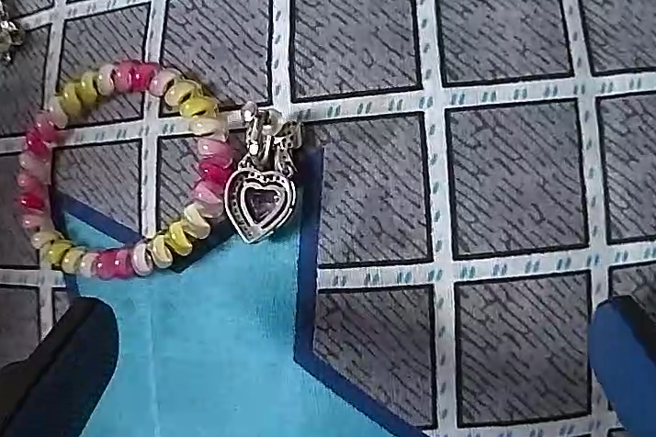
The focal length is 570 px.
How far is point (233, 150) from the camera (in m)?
0.146
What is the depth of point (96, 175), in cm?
15.5
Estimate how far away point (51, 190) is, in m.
0.156
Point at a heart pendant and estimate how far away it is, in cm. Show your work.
Pixel: (256, 197)
Edge pixels: (236, 170), (280, 226)
Apparent span = sqrt((280 - 236)^2 + (226 - 170)^2) = 71 px
Real span ≈ 1.8 cm
Depth = focal length * real span / apparent span = 570 * 1.8 / 71 = 14.5 cm
